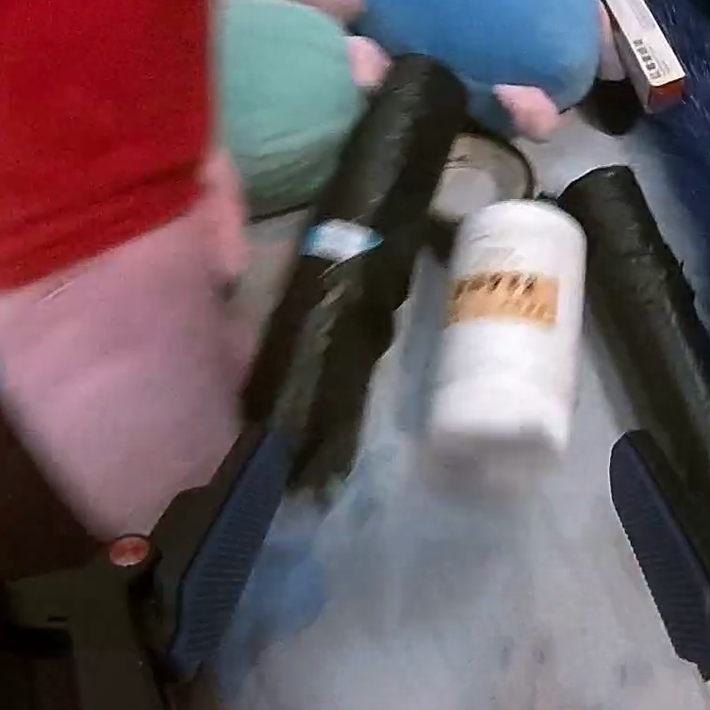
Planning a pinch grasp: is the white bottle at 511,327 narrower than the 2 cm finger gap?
no
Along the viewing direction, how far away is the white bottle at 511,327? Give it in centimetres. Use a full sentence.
Seen from the camera, the white bottle at 511,327 lies at a depth of 16.2 cm.
